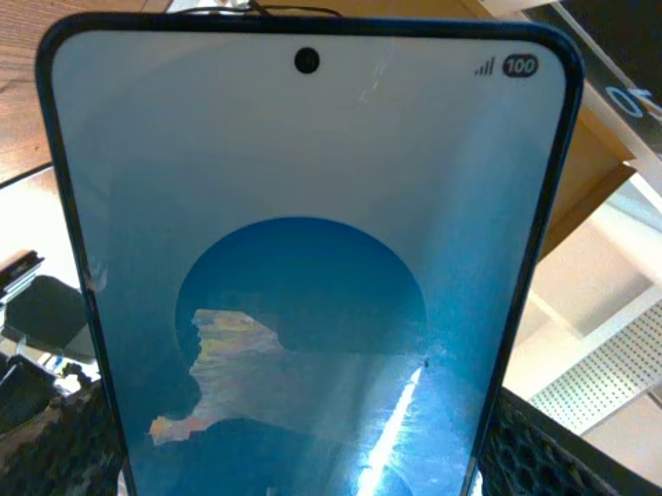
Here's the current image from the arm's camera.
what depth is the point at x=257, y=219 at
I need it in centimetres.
Depth: 7.2 centimetres.
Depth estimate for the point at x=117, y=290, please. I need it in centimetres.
I'd say 7.6 centimetres.
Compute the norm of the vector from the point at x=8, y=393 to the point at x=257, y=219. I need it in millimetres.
Approximately 573 millimetres.
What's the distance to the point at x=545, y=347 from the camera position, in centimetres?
Close to 295.8 centimetres.
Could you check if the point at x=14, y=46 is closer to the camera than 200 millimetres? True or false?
false
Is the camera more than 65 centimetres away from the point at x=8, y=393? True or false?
false
